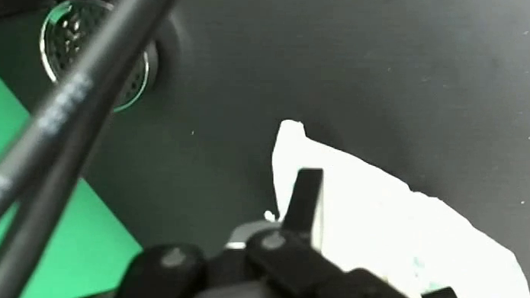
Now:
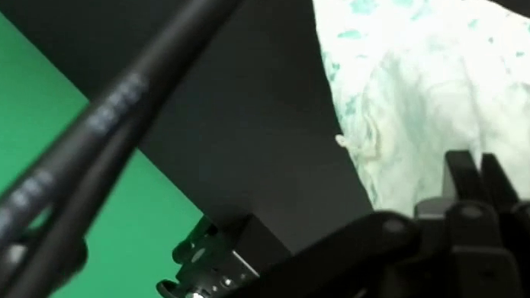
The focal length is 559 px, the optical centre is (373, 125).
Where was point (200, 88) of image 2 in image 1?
[194, 214]
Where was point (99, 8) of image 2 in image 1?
[134, 161]
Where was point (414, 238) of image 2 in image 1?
on the gripper
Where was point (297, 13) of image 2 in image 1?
[262, 169]
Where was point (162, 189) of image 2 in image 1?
hidden
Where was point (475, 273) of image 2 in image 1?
on the gripper
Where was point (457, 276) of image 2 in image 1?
on the gripper
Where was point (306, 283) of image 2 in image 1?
on the gripper
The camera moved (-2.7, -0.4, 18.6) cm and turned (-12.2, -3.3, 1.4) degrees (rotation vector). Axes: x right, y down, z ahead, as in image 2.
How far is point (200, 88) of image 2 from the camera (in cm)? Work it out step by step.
Same point in image 1: (194, 214)
Lens distortion: small
Without the rotation = (194, 214) rotated by (12.2, 3.3, -1.4) degrees = (232, 98)
Shift in x = 232 - 200 = 32 px
Pixels from centre = 232 - 373 = -141 px
Depth = (focal length * move right - pixels from centre * move ahead) / shift = (559 * (-2.7) - (-141) * 18.6) / 32 = (-1509.3 - (-2622.6)) / 32 = 1113.3 / 32 = 34.8 cm
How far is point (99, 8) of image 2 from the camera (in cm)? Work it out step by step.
Same point in image 1: (134, 161)
Lens distortion: small
Without the rotation = (134, 161) rotated by (12.2, 3.3, -1.4) degrees = (169, 47)
Shift in x = 169 - 99 = 70 px
Pixels from centre = 169 - 373 = -204 px
Depth = (focal length * move right - pixels from centre * move ahead) / shift = (559 * (-2.7) - (-204) * 18.6) / 70 = (-1509.3 - (-3794.4)) / 70 = 2285.1 / 70 = 32.6 cm
